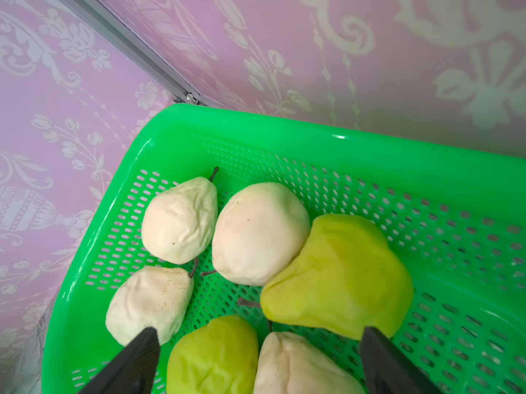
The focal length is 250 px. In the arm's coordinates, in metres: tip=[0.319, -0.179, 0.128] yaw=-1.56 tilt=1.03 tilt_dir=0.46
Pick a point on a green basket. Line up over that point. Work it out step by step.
Green basket: pixel (494, 226)
Spot straight below the gripper: (347, 334)
Gap right in the image ~ 0.084 m
Gap up in the image ~ 0.039 m
Image right, in the arm's axes = (cos(yaw), sin(yaw)) = (cos(-1.56), sin(-1.56)) = (0.011, -1.000)
Image up, in the arm's axes = (-sin(yaw), cos(yaw)) = (1.000, 0.011)
Move = gap right * image right + gap up * image up = 0.084 * (0.011, -1.000) + 0.039 * (1.000, 0.011) = (0.040, -0.084) m
Target = tip + move = (0.319, -0.179) + (0.040, -0.084) = (0.359, -0.263) m
Length of the move = sqrt(0.040**2 + (-0.084)**2) = 0.093 m
Lined up already (within 0.02 m)? 0.093 >= 0.02, so no
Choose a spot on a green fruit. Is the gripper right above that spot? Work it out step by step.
Green fruit: pixel (343, 289)
Spot straight below the gripper: (347, 334)
Gap right in the image ~ 0.020 m
Gap up in the image ~ 0.021 m
Image right, in the arm's axes = (cos(yaw), sin(yaw)) = (cos(-1.56), sin(-1.56)) = (0.011, -1.000)
Image up, in the arm's axes = (-sin(yaw), cos(yaw)) = (1.000, 0.011)
Move = gap right * image right + gap up * image up = 0.020 * (0.011, -1.000) + 0.021 * (1.000, 0.011) = (0.021, -0.020) m
Target = tip + move = (0.319, -0.179) + (0.021, -0.020) = (0.340, -0.199) m
Length of the move = sqrt(0.021**2 + (-0.020)**2) = 0.029 m
Lined up (within 0.02 m)? 0.029 >= 0.02, so no
